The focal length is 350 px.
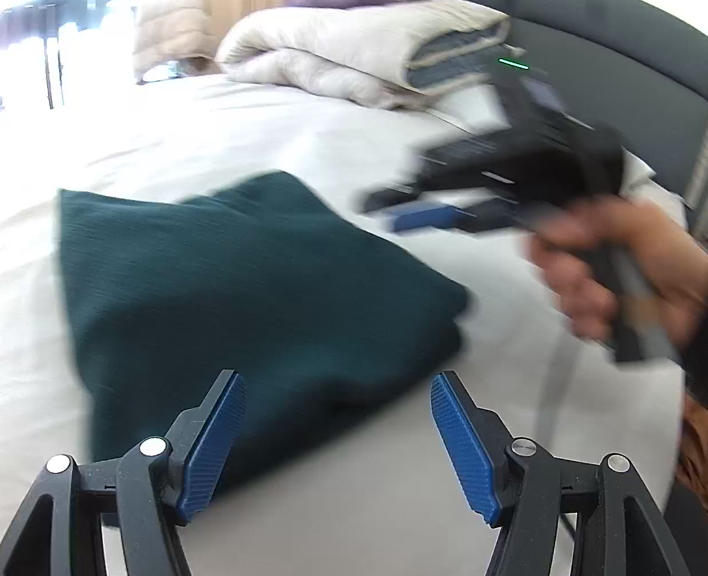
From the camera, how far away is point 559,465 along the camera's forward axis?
65 millimetres

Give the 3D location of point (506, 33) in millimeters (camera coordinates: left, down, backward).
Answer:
(-619, -1005, -1026)

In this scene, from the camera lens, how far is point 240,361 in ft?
0.613

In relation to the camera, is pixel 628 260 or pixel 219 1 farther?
pixel 219 1

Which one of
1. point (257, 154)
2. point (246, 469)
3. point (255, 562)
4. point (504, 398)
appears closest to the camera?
point (255, 562)

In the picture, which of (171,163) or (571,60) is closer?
(171,163)

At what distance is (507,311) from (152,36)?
7.004 feet

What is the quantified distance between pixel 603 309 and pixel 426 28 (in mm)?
969

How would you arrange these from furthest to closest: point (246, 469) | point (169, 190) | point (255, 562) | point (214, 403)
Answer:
point (169, 190)
point (246, 469)
point (255, 562)
point (214, 403)

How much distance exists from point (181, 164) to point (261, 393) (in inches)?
14.99

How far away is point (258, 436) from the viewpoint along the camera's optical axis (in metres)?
0.156

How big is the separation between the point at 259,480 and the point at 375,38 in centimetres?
100.1

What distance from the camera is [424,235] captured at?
1.115ft

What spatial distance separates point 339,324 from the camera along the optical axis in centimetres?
21.9

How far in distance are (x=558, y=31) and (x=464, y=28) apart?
0.429 meters

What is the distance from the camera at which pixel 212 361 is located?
183mm

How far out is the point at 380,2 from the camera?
86.6 centimetres

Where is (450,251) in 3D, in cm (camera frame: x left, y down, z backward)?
(-9.1, -3.4, -32.3)

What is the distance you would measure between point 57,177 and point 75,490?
53.9 cm

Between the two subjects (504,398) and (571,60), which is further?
(571,60)

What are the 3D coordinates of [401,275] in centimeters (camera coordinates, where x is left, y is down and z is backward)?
(-3.5, -0.9, -25.8)

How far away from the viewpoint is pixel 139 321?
176mm

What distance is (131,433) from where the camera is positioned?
0.452ft
